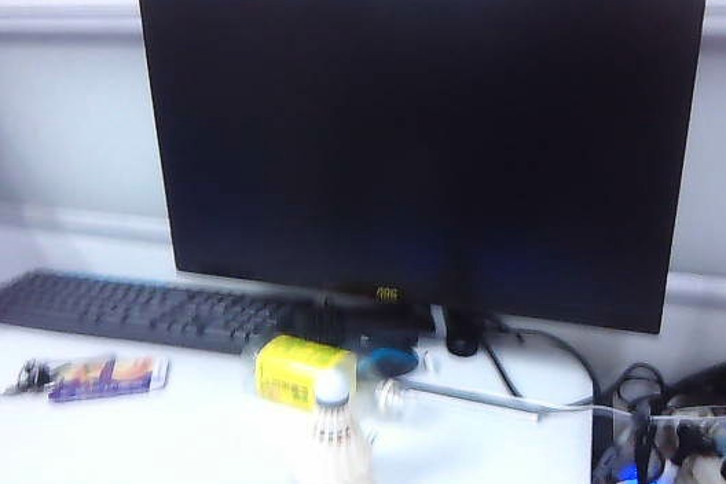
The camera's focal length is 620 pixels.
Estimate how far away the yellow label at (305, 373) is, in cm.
59.1
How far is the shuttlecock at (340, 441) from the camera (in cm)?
48.0
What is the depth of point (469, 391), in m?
0.65
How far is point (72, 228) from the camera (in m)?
0.90
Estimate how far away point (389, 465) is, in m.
0.55
